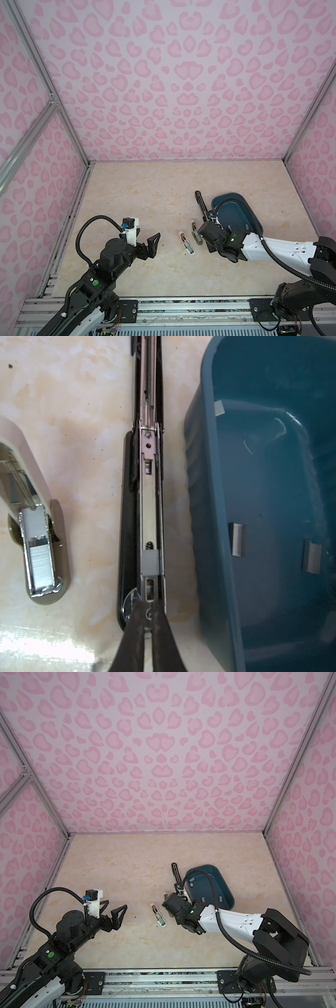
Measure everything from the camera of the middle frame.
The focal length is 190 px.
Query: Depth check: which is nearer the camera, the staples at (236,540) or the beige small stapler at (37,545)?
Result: The beige small stapler
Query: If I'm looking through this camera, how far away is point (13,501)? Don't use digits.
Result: Ten centimetres
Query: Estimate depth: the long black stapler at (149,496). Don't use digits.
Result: Thirteen centimetres
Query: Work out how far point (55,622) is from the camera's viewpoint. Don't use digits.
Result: Thirteen centimetres
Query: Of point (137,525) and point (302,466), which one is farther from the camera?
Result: Point (302,466)
